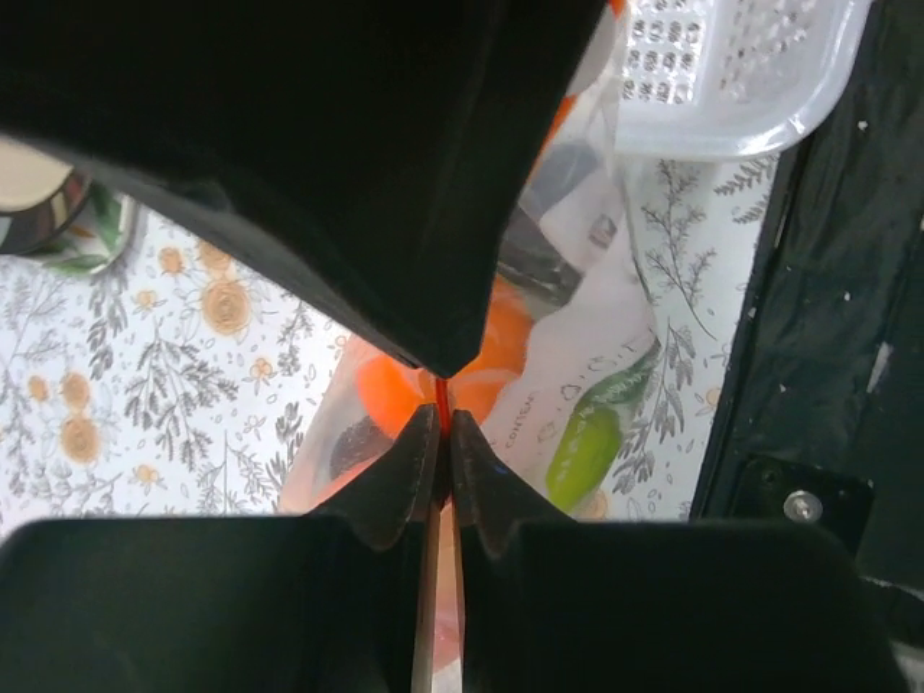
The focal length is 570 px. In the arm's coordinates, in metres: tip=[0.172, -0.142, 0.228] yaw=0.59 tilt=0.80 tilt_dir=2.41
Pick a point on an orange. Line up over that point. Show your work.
Orange: at (501, 367)
Where the gripper would land: (533, 345)
Offset right in the image ≈ 0.012 m, after correcting for the viewing angle (in raw pixels, the point is left of the landing spot)
Offset up in the image ≈ 0.012 m, after correcting for the viewing angle (in raw pixels, the point is below the landing spot)
Image right, in the arm's axes = (cos(yaw), sin(yaw)) = (cos(0.59), sin(0.59)) = (0.831, 0.556)
Image up, in the arm's axes = (-sin(yaw), cos(yaw)) = (-0.556, 0.831)
Move = offset right × image right + offset up × image up = 0.012 × (0.831, 0.556) + 0.012 × (-0.556, 0.831) = (0.003, 0.017) m
Goal = tip + move = (0.172, -0.142) + (0.003, 0.017) = (0.175, -0.125) m
Distance to move = √(0.003² + 0.017²) = 0.017 m
Already lined up (within 0.02 m)? 0.017 < 0.02, so yes
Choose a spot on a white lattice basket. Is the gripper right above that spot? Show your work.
White lattice basket: at (726, 78)
Where the gripper would land: (533, 345)
Offset right in the image ≈ 0.103 m
Offset up in the image ≈ 0.151 m
Image right, in the arm's axes = (cos(yaw), sin(yaw)) = (cos(0.59), sin(0.59)) = (0.831, 0.556)
Image up, in the arm's axes = (-sin(yaw), cos(yaw)) = (-0.556, 0.831)
Move = offset right × image right + offset up × image up = 0.103 × (0.831, 0.556) + 0.151 × (-0.556, 0.831) = (0.002, 0.183) m
Goal = tip + move = (0.172, -0.142) + (0.002, 0.183) = (0.174, 0.041) m
Distance to move = √(0.002² + 0.183²) = 0.183 m
Lined up (within 0.02 m)? 0.183 ≥ 0.02, so no
